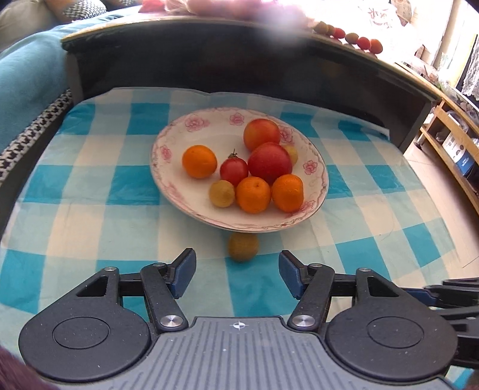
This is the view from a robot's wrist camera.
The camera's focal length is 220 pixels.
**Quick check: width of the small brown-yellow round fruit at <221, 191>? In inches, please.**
0.9 in

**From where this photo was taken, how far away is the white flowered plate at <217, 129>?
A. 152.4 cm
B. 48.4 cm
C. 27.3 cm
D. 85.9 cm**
C. 27.3 cm

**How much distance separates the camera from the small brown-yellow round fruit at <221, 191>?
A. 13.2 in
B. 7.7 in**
B. 7.7 in

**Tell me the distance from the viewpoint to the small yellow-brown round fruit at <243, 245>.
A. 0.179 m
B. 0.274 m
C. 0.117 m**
A. 0.179 m

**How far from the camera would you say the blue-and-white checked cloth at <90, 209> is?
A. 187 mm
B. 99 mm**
A. 187 mm

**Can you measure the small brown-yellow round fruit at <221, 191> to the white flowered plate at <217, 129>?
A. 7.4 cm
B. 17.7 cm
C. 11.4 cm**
C. 11.4 cm

